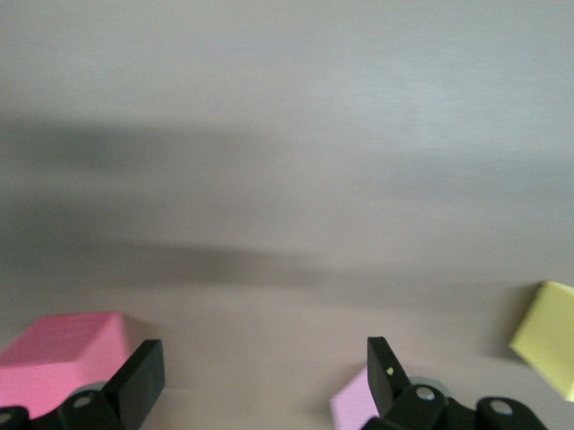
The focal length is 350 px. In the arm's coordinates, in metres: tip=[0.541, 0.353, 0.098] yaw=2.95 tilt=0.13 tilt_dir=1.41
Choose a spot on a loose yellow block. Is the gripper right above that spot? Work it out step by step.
Loose yellow block: pixel (549, 336)
Where the gripper would land: (272, 262)
Error right in the picture ≈ 0.210 m
Error up in the picture ≈ -0.057 m
Picture right, in the arm's axes = (cos(yaw), sin(yaw)) = (cos(2.95), sin(2.95)) = (-0.982, 0.190)
Picture up, in the arm's axes = (-sin(yaw), cos(yaw)) = (-0.190, -0.982)
Move = error right × picture right + error up × picture up = 0.210 × (-0.982, 0.190) + (-0.057) × (-0.190, -0.982) = (-0.195, 0.096) m
New position = tip + move = (0.541, 0.353) + (-0.195, 0.096) = (0.346, 0.449) m
Distance to move = √((-0.195)² + 0.096²) = 0.217 m
Lined up (within 0.02 m)? 0.217 ≥ 0.02, so no
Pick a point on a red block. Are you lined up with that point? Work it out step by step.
Red block: pixel (58, 359)
Where the gripper would land: (272, 262)
Error right in the picture ≈ -0.131 m
Error up in the picture ≈ -0.038 m
Picture right, in the arm's axes = (cos(yaw), sin(yaw)) = (cos(2.95), sin(2.95)) = (-0.982, 0.190)
Picture up, in the arm's axes = (-sin(yaw), cos(yaw)) = (-0.190, -0.982)
Move = error right × picture right + error up × picture up = -0.131 × (-0.982, 0.190) + (-0.038) × (-0.190, -0.982) = (0.136, 0.012) m
New position = tip + move = (0.541, 0.353) + (0.136, 0.012) = (0.677, 0.365) m
Distance to move = √(0.136² + 0.012²) = 0.137 m
Lined up (within 0.02 m)? 0.137 ≥ 0.02, so no
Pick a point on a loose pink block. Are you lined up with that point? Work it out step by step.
Loose pink block: pixel (354, 404)
Where the gripper would land: (272, 262)
Error right in the picture ≈ 0.063 m
Error up in the picture ≈ -0.117 m
Picture right, in the arm's axes = (cos(yaw), sin(yaw)) = (cos(2.95), sin(2.95)) = (-0.982, 0.190)
Picture up, in the arm's axes = (-sin(yaw), cos(yaw)) = (-0.190, -0.982)
Move = error right × picture right + error up × picture up = 0.063 × (-0.982, 0.190) + (-0.117) × (-0.190, -0.982) = (-0.040, 0.127) m
New position = tip + move = (0.541, 0.353) + (-0.040, 0.127) = (0.501, 0.480) m
Distance to move = √((-0.040)² + 0.127²) = 0.133 m
Lined up (within 0.02 m)? 0.133 ≥ 0.02, so no
